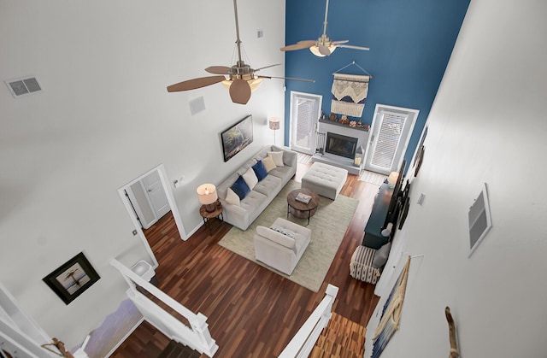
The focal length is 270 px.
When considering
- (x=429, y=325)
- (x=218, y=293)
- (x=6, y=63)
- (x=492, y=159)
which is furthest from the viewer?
(x=218, y=293)

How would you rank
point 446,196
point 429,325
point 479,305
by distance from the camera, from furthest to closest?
point 446,196, point 429,325, point 479,305

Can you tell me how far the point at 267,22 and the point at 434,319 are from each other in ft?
21.9

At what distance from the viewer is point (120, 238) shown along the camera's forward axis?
4223 mm

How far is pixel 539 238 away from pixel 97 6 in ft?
14.1

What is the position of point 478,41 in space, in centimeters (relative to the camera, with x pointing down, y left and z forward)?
(-141, -210, 273)

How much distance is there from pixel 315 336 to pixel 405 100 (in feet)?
18.7

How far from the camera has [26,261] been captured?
3.14 meters

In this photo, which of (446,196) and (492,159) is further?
(446,196)

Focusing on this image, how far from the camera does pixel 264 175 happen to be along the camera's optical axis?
700 centimetres

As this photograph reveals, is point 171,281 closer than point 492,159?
No

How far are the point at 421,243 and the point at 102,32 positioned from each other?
4.19m

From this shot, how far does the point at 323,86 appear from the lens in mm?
7379

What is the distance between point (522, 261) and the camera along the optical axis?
740mm

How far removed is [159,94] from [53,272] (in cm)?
285

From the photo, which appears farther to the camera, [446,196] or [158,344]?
[158,344]

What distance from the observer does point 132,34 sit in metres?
3.60

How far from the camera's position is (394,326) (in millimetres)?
2164

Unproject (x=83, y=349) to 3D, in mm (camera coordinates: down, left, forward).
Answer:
(2527, 2825, 3953)

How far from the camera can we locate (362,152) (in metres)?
7.54

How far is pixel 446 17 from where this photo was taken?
5391 millimetres

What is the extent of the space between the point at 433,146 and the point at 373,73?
3.79 m

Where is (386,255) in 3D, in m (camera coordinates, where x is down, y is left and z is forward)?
(1.26, -1.88, 4.42)
